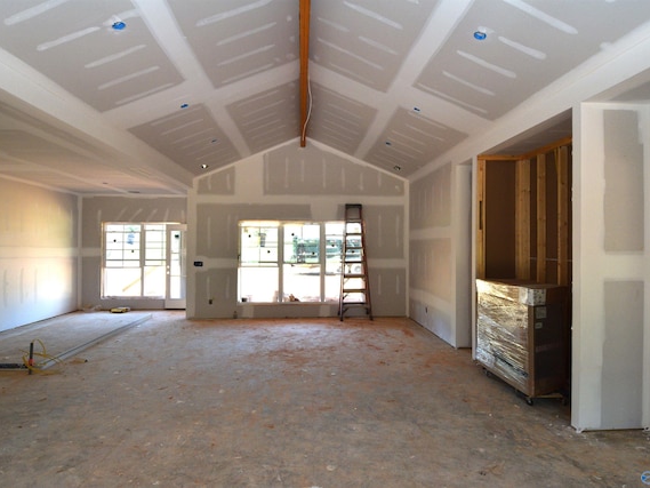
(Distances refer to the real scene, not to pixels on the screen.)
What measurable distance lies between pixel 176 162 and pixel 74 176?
1.65 meters

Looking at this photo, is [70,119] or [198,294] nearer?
[70,119]

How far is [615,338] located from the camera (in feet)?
9.43

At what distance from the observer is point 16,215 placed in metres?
6.34

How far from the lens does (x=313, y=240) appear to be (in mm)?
7424

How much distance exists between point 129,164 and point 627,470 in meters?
5.57

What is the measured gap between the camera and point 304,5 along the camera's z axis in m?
2.97

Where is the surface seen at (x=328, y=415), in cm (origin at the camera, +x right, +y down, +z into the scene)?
(3, 141, 316)

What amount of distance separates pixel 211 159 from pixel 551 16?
5.24 metres

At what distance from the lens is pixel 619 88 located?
255 centimetres

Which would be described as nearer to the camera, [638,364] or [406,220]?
[638,364]

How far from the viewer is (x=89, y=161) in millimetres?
4946

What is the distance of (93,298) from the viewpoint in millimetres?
8088

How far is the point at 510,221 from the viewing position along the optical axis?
460 centimetres

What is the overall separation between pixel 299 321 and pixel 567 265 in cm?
447

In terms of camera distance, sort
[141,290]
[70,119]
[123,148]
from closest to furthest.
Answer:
[70,119], [123,148], [141,290]

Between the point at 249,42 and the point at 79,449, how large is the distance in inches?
138

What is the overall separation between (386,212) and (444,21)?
4.76 m

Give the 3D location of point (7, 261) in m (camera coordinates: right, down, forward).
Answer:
(-5.11, 0.28, 6.16)

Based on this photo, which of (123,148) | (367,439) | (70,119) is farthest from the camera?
(123,148)

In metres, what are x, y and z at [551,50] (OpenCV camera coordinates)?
(1.55, -1.32, 2.65)

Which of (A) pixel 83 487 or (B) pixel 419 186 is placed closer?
(A) pixel 83 487

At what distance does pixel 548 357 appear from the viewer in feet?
11.1
